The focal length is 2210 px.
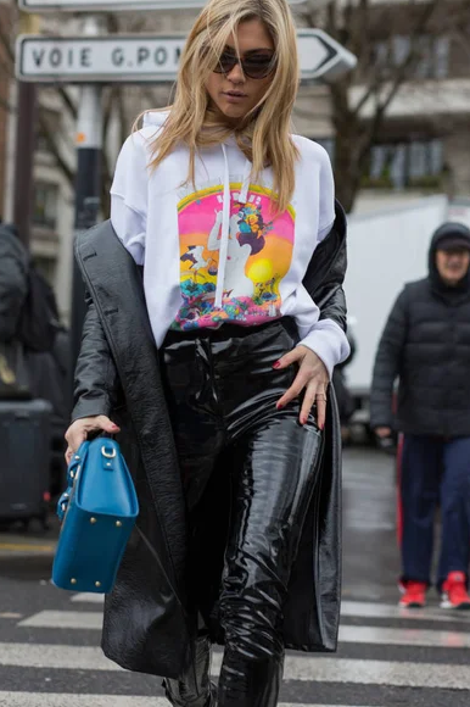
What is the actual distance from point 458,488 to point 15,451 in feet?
11.7

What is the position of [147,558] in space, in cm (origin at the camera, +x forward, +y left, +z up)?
(492, 19, -46)

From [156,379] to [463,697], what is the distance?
9.33 ft

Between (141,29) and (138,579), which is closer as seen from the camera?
(138,579)

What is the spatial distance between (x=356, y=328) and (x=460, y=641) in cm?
2458

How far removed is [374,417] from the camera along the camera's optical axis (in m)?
11.6

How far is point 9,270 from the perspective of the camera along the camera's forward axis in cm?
1399

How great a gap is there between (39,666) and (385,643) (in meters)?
1.82

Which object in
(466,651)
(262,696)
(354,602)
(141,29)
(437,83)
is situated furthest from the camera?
(437,83)

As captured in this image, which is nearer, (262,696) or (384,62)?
(262,696)

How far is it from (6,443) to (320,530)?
8769 millimetres

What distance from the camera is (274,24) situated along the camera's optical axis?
4.99 metres

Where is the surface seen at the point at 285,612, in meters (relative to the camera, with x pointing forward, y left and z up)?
(4.88, -0.11, -0.57)

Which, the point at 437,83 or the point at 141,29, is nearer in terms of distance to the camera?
the point at 141,29

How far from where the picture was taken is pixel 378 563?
43.9 ft

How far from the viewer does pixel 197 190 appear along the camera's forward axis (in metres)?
5.09

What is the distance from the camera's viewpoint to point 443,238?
37.8ft

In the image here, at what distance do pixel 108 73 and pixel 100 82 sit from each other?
0.29m

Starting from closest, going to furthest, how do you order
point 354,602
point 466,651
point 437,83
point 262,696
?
point 262,696
point 466,651
point 354,602
point 437,83

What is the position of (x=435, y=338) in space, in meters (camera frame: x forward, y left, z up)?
(11.46, -1.04, 0.08)

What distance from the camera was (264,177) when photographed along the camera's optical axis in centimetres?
512

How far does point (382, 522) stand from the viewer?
16921 mm

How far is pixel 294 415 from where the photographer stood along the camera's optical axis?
4938 mm
